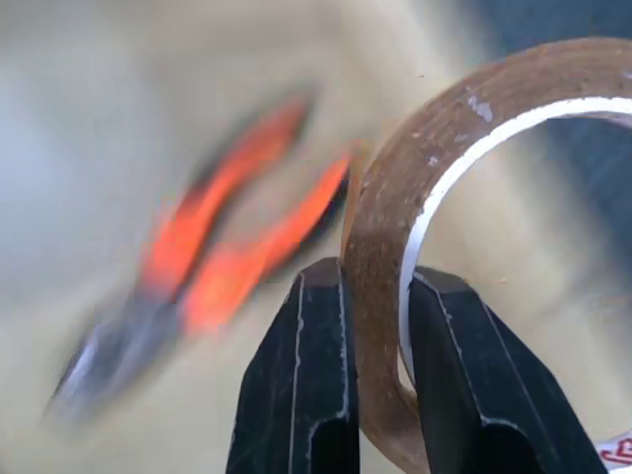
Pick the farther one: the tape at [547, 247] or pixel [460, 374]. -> The tape at [547, 247] is the more distant one.
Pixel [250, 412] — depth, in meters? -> 0.062 meters, roughly.
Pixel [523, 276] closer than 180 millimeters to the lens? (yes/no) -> no
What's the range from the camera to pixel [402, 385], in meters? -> Maybe 0.098 meters.
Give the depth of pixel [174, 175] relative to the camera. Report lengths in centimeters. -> 20.0 centimeters or so.
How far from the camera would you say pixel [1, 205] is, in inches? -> I'd estimate 7.0 inches.
